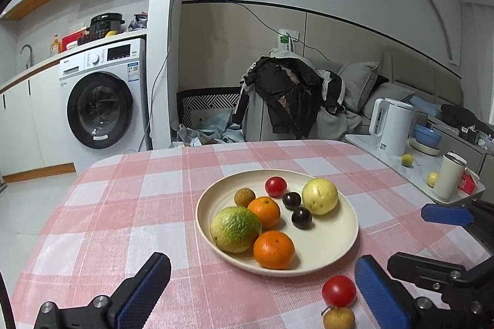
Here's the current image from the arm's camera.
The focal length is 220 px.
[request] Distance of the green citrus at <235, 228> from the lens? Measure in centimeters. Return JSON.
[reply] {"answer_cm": 20.2}
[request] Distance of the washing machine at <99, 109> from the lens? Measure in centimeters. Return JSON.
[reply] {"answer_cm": 109.5}
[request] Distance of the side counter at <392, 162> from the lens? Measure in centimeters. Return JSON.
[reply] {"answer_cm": 72.1}
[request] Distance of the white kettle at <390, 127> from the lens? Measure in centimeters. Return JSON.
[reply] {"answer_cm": 74.5}
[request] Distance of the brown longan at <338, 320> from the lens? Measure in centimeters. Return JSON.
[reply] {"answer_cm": 14.6}
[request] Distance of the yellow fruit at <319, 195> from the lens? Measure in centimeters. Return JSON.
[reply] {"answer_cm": 26.5}
